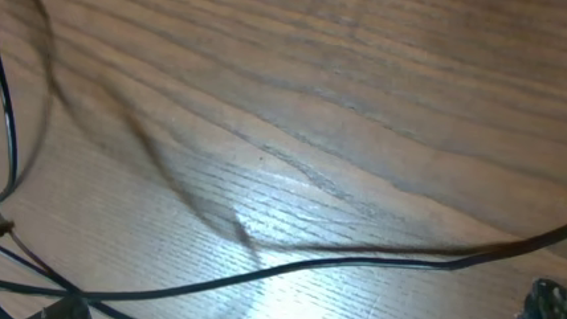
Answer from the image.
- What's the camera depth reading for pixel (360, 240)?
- 232 millimetres
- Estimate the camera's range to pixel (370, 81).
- 215 millimetres
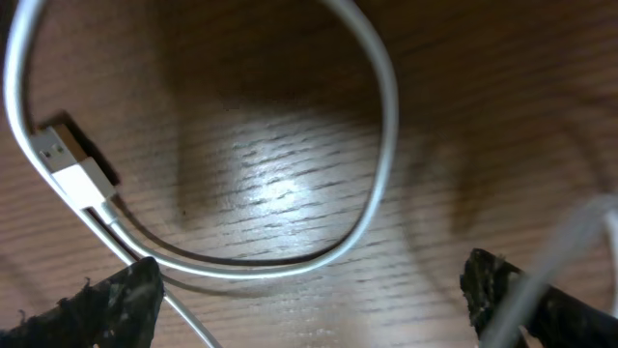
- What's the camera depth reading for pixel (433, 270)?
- 112 millimetres
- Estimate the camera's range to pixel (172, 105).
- 90 millimetres
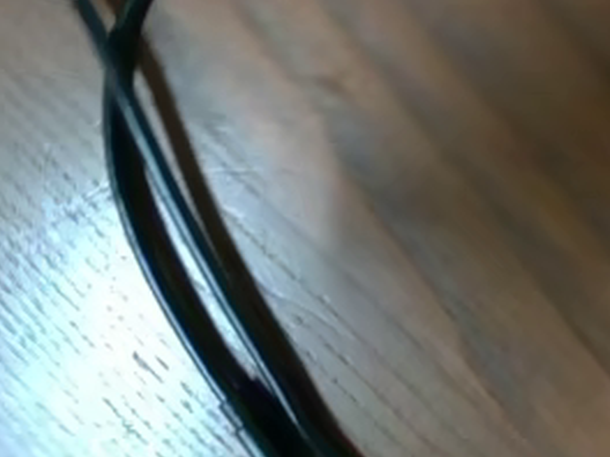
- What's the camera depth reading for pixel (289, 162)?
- 157 millimetres
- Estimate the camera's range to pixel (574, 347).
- 152 millimetres
